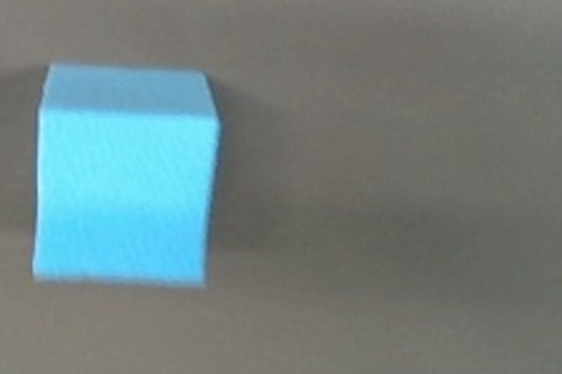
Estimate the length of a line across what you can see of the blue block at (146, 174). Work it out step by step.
Actual size ≈ 5.9 cm
Endpoints: (37, 170), (214, 178)
Apparent size = √((214 − 37)² + (178 − 170)²) = 177 px
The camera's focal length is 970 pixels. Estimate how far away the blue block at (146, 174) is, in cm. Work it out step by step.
Distance = focal length × actual size / apparent size = 970 × 5.9 / 177 = 32.3 cm
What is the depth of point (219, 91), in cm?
38.6
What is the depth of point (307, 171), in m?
0.396
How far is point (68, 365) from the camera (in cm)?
40.9
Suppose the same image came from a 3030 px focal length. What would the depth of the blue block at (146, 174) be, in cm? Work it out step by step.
Distance = focal length × actual size / apparent size = 3030 × 5.9 / 177 = 101.0 cm
